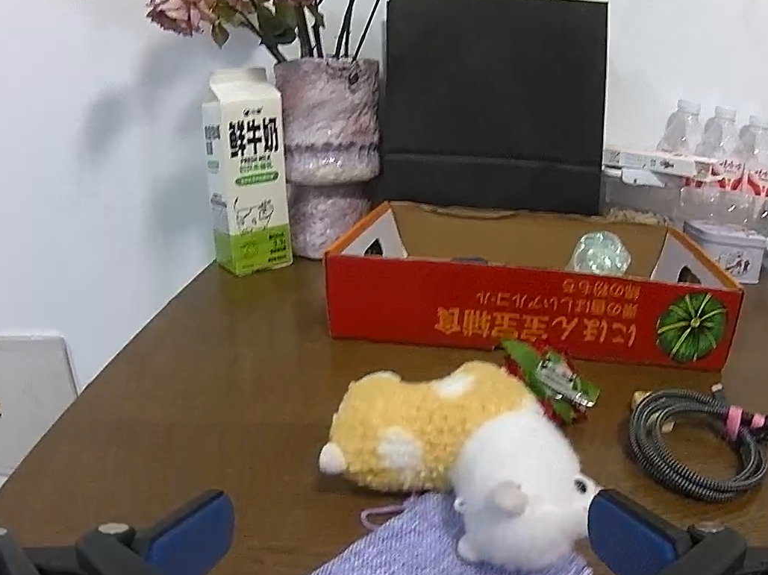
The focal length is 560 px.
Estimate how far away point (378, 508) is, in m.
0.265
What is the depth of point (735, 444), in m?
0.310
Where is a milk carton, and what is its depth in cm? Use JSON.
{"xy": [242, 121], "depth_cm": 54.2}
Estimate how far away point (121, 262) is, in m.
0.780
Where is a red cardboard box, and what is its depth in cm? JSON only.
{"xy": [404, 279], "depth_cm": 41.6}
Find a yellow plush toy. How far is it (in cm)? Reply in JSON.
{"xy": [399, 434], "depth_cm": 25.4}
